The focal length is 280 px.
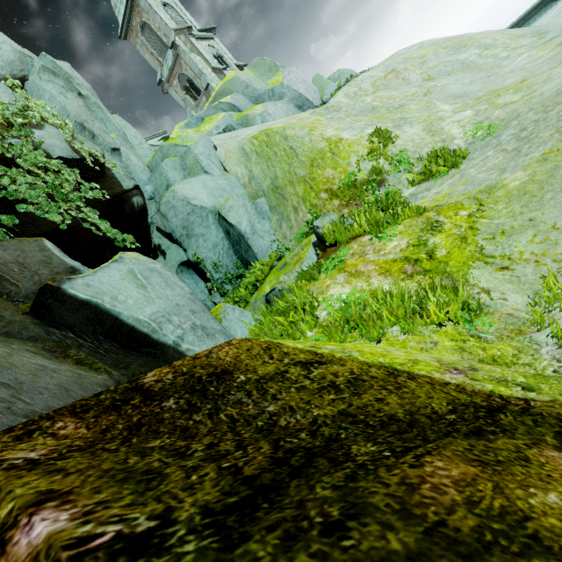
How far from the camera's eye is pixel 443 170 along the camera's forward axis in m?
6.89

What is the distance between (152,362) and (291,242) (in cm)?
732

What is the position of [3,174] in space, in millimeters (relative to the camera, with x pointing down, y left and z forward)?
(-2054, 5351, 5410)

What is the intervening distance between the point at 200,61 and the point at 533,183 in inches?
1354

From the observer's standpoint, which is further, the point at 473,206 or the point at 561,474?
the point at 473,206

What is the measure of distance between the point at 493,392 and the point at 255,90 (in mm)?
26519

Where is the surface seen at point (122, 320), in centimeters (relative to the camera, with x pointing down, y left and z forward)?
(41, 165, 292)

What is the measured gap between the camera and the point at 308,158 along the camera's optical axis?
31.3ft

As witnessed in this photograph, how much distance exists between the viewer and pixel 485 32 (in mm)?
15133

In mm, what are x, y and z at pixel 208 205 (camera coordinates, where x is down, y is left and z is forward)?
(-2686, 2562, 9938)

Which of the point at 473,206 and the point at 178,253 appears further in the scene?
the point at 178,253

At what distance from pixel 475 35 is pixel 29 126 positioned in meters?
21.1

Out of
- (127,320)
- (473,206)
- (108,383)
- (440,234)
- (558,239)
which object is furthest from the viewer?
(473,206)

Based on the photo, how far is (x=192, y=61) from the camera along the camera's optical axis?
28438 millimetres

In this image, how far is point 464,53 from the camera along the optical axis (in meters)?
14.5

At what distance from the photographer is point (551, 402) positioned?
1.48 meters

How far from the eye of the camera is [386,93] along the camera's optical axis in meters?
11.8

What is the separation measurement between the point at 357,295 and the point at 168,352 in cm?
253

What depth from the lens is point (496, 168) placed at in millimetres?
5391

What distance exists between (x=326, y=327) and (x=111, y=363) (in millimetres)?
2202

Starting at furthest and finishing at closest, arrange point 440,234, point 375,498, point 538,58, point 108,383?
point 538,58 > point 440,234 > point 108,383 > point 375,498

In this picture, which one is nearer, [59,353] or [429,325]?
[59,353]

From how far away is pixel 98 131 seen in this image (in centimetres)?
963
